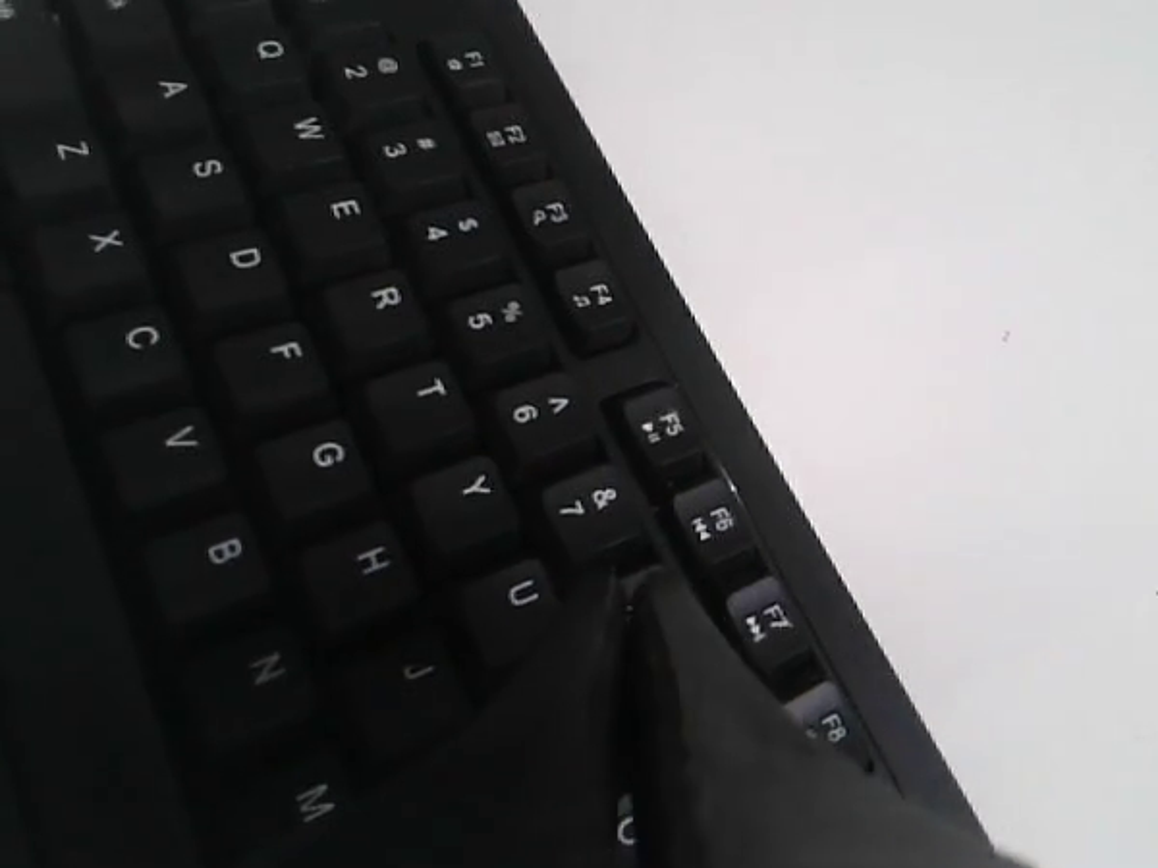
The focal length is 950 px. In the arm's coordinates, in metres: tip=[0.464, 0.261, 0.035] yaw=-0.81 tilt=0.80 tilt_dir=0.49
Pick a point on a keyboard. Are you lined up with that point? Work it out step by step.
Keyboard: pixel (358, 365)
Spot straight below the gripper: (573, 715)
Offset right in the image ≈ -0.038 m
Offset up in the image ≈ 0.056 m
Image right, in the arm's axes = (cos(yaw), sin(yaw)) = (cos(-0.81), sin(-0.81)) = (0.689, -0.724)
Image up, in the arm's axes = (-sin(yaw), cos(yaw)) = (0.724, 0.689)
Move = offset right · image right + offset up · image up = -0.038 · (0.689, -0.724) + 0.056 · (0.724, 0.689) = (0.014, 0.066) m
Target = tip + move = (0.464, 0.261) + (0.014, 0.066) = (0.478, 0.327) m
Length of the move = √(0.014² + 0.066²) = 0.067 m
Lined up (within 0.02 m)? 0.067 ≥ 0.02, so no
